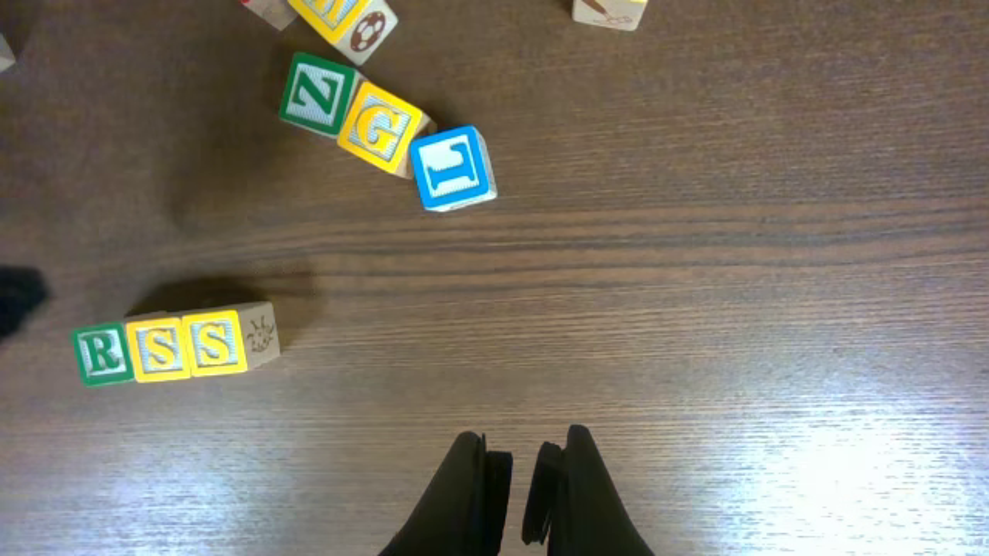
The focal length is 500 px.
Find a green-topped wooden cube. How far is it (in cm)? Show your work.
Location: (101, 349)
Opposite edges: (97, 326), (109, 384)
Size in pixels = sqrt((109 - 97)^2 + (384 - 326)^2) = 59 px
Actual size ≈ 2.9 cm
Distance = focal length * actual size / size in pixels = 500 * 2.9 / 59 = 24.6 cm
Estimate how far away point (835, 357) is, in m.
0.234
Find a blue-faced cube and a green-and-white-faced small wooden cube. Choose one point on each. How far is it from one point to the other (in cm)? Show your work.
Blue-faced cube: at (452, 164), depth ≈ 21.7 cm
Green-and-white-faced small wooden cube: at (325, 82), depth ≈ 22.0 cm
Difference in the image plane ≈ 6.7 cm
Depth difference = 22.0 - 21.7 = 0.3 cm
Total distance = sqrt(difference in the image plane^2 + depth difference^2) = sqrt(6.7^2 + 0.3^2) = 6.7 cm
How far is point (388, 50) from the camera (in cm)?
24.5
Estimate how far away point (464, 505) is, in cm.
6.4
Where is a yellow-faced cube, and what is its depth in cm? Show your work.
Location: (156, 342)
Opposite edges: (152, 320), (163, 380)
Size in pixels = sqrt((163 - 152)^2 + (380 - 320)^2) = 61 px
Actual size ≈ 3.0 cm
Distance = focal length * actual size / size in pixels = 500 * 3.0 / 61 = 24.6 cm
